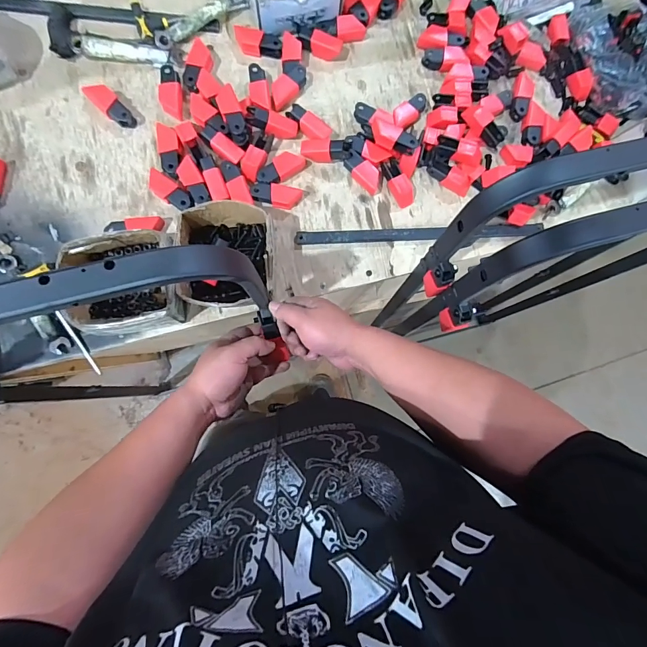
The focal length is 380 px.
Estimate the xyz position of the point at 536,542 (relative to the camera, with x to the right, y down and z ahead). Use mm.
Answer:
(133, 135, 229)

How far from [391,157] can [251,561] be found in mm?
645

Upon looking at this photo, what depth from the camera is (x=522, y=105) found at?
70.9cm

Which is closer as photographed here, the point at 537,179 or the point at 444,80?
the point at 537,179

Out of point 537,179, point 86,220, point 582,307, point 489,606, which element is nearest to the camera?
point 489,606

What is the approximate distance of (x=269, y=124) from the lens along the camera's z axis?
0.66 meters

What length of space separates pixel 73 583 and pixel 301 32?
0.84 metres

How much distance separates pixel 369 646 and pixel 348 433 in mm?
155

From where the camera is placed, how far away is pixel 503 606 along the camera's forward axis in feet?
0.61

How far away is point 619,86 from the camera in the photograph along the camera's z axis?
27.78 inches

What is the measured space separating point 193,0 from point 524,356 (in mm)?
1507

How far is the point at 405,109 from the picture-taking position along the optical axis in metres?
0.68

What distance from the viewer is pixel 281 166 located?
0.65 meters

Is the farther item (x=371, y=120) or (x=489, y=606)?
(x=371, y=120)

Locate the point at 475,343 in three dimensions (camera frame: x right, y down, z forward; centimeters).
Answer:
(63.1, 7.7, 149.9)

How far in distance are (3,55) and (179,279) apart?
0.64 metres

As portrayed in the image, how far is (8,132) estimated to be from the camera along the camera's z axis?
0.66m

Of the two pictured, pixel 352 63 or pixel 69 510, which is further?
pixel 352 63

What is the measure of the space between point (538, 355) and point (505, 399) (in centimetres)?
132.0

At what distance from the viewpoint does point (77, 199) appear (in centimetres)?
65.5

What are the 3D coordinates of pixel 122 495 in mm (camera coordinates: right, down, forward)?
(-180, 154, 359)

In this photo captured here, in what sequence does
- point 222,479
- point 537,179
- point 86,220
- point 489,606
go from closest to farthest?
point 489,606 < point 222,479 < point 537,179 < point 86,220

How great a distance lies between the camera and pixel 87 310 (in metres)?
0.61
